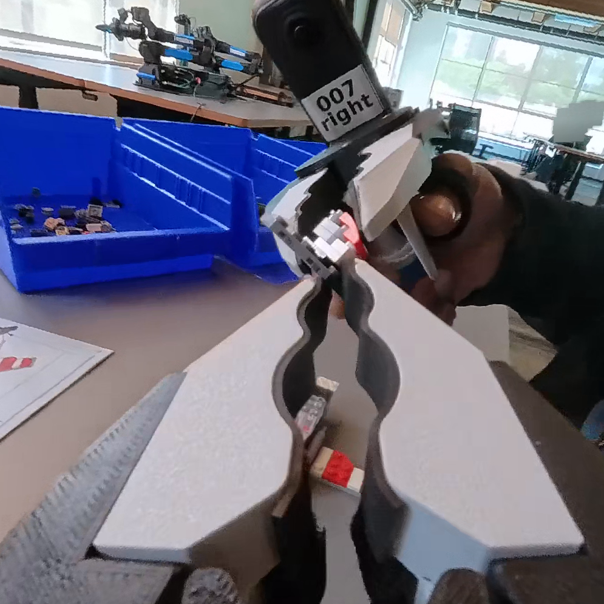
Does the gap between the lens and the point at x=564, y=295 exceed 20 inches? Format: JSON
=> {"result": false}
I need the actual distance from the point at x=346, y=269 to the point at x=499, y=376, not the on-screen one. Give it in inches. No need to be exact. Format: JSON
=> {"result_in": 2}
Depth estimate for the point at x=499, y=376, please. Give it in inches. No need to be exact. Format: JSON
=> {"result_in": 3}
